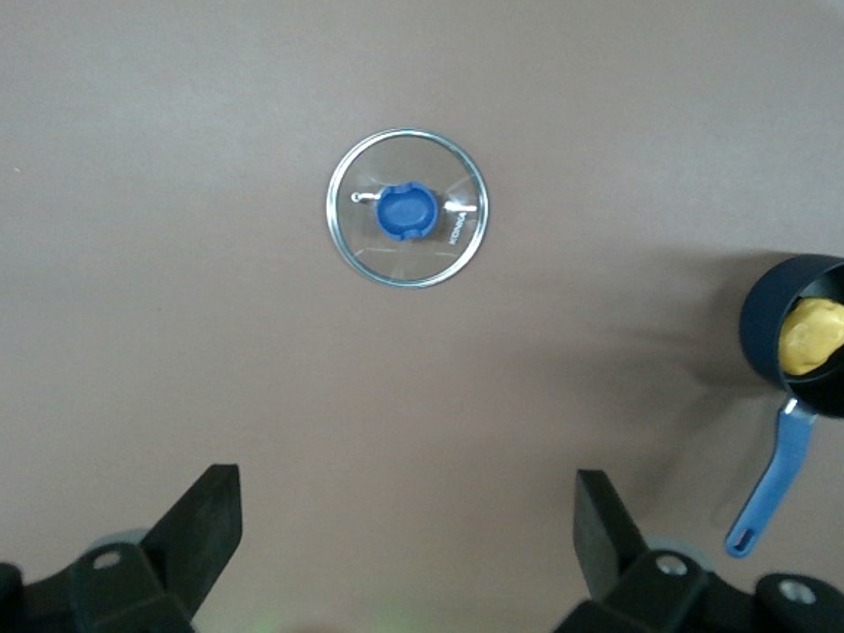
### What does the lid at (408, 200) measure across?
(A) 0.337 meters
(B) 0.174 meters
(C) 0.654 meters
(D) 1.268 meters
B

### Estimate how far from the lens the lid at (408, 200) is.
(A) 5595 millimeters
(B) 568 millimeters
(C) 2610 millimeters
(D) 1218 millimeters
B

